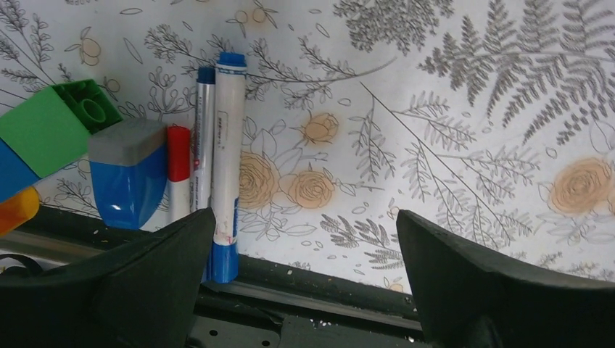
If a robot that mixes up left and right were told to grab the one on the right in this view, which of the blue cap at (233,59) or the blue block at (18,177) would it grab?
a) the blue block
b) the blue cap
a
If a detector's box slid from the blue cap at (233,59) onto the blue block at (18,177) by mistake, did it slide right or left?
a) right
b) left
b
If this photo were flipped upside down, would the blue block at (18,177) appear below the blue cap at (233,59)?
a) yes
b) no
b
